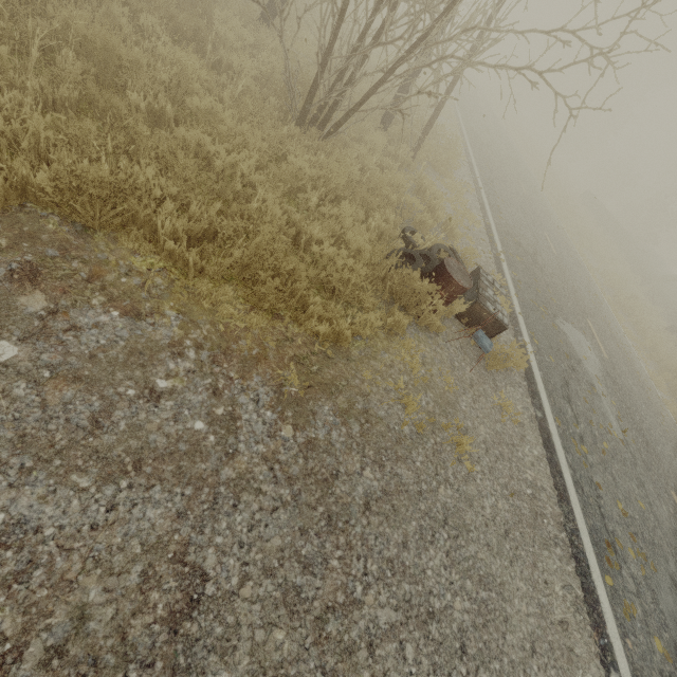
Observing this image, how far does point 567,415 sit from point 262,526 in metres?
5.82

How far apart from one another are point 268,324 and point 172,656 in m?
2.76

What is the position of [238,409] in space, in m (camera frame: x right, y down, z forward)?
(-0.93, 0.66, 3.15)

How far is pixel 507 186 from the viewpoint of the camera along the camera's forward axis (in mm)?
14180

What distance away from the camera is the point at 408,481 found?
11.7ft

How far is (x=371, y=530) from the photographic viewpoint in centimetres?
309

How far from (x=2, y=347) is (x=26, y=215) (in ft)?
4.39

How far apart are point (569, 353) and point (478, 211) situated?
5202mm

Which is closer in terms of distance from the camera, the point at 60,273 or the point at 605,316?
the point at 60,273

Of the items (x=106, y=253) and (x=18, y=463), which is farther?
(x=106, y=253)

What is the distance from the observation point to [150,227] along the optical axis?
11.5 ft

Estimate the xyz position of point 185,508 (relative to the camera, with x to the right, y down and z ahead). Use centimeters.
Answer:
(-114, 127, 253)

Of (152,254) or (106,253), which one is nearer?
(106,253)

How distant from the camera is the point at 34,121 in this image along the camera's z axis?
9.61 feet

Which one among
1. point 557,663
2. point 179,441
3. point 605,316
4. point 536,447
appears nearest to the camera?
point 179,441

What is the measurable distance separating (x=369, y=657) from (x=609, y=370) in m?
9.20

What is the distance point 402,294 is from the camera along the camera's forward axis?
16.7 feet

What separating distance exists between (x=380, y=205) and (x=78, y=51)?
14.9ft

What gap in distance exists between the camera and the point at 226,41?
6422 millimetres

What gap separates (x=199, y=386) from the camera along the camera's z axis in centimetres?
306

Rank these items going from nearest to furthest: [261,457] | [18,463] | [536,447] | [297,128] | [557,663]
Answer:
[18,463] → [261,457] → [557,663] → [536,447] → [297,128]

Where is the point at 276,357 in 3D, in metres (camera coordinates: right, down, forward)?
(-0.68, 0.20, 3.71)
